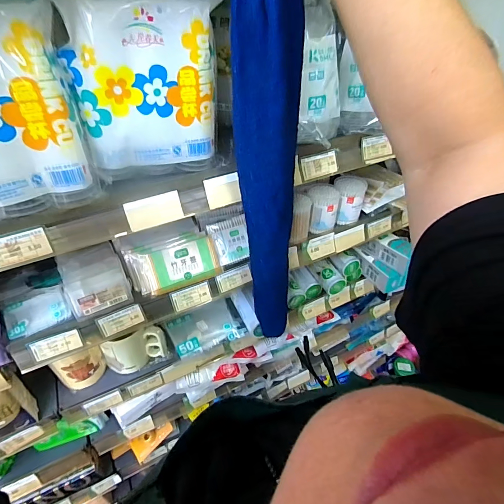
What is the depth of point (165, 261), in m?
0.494
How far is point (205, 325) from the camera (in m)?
0.631
